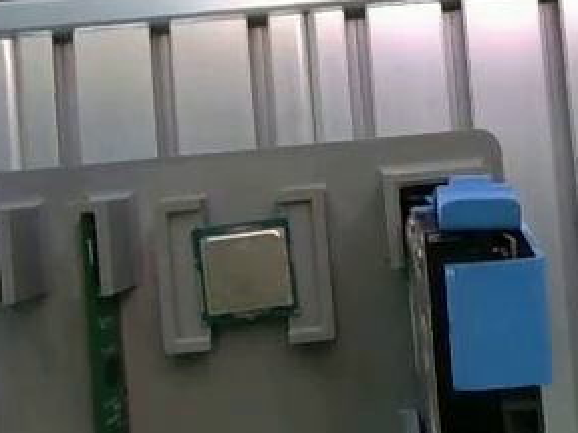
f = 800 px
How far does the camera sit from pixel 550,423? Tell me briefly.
In camera coordinates, pixel 550,423 has a depth of 31.1 cm.

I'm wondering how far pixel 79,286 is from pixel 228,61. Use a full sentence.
The direct distance between pixel 228,61 and pixel 79,286 works out to 10.2 cm.

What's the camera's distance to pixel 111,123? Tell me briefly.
Along the camera's viewing axis, pixel 111,123 is 33.1 cm out.

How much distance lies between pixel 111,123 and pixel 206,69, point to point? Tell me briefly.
The estimated distance from pixel 206,69 to pixel 111,123 is 4.3 cm.

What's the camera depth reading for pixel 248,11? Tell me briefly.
The photo places pixel 248,11 at a depth of 32.2 cm.

